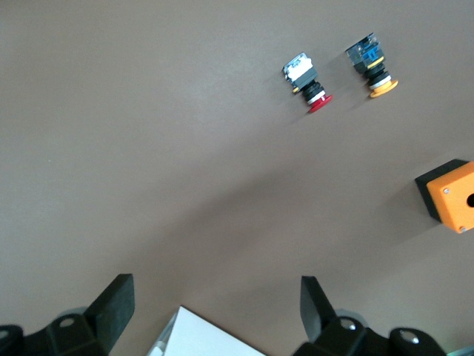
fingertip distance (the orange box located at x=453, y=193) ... 39.5 centimeters.
